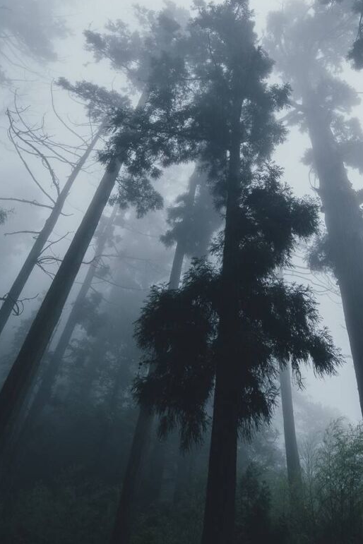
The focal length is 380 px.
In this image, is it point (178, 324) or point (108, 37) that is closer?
point (178, 324)

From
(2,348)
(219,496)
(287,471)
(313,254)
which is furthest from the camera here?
(2,348)

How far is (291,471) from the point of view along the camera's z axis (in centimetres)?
1654

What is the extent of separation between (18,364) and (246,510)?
255 inches

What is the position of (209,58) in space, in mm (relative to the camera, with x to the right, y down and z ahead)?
(845, -6820, 10647)

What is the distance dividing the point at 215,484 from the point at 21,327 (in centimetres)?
2439

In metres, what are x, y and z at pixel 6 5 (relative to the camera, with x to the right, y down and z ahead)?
(-12.44, -18.90, 24.61)

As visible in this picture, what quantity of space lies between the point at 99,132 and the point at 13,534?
41.8ft

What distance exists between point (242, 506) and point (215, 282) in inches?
292

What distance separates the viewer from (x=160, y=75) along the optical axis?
990 cm

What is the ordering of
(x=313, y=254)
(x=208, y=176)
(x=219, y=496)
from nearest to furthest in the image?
(x=219, y=496)
(x=208, y=176)
(x=313, y=254)

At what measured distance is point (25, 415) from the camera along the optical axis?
21.2 metres

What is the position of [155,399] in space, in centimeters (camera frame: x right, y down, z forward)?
(-30, 173, 644)

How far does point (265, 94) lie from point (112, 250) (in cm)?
3033

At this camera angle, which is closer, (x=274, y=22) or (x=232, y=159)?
(x=232, y=159)

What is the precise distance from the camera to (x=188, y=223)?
55.6 ft

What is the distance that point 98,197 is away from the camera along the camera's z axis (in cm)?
1130

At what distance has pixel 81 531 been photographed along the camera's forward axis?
1300cm

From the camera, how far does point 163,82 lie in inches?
387

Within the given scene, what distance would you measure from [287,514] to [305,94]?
16.1 metres

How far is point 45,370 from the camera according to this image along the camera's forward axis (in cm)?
2246

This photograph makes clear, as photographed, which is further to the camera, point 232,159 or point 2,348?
point 2,348

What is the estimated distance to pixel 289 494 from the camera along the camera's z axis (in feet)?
47.0
